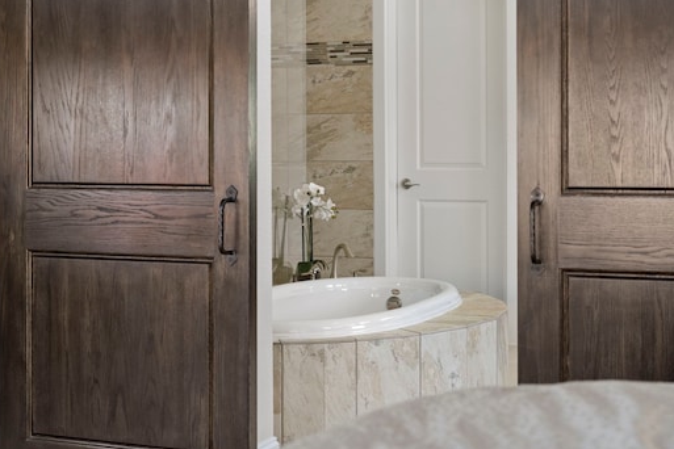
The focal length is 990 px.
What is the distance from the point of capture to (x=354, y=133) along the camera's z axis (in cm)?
590

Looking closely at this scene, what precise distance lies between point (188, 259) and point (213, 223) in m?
0.14

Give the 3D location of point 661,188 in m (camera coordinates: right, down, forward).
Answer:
(0.86, -0.10, 2.63)

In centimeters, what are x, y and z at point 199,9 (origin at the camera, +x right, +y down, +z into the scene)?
(-42, -65, 300)

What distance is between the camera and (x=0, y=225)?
327cm

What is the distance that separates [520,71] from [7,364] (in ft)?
6.22

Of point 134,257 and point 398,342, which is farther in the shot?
point 398,342

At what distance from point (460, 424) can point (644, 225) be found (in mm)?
1984

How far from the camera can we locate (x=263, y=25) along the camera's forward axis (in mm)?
3094

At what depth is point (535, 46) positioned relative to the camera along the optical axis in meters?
2.72

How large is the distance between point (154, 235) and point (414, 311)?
52.3 inches

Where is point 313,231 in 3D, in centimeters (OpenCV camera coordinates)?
(-14, 4, 602)

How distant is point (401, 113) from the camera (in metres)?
5.85

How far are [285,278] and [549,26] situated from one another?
3.00 meters

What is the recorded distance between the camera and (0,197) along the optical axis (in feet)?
10.7

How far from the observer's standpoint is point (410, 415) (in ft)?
2.66

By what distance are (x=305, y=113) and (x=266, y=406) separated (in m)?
3.09

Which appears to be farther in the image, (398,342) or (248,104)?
(398,342)

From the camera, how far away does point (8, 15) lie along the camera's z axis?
322 cm

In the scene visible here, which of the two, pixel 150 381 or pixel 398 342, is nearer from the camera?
pixel 150 381

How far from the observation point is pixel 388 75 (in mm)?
5810
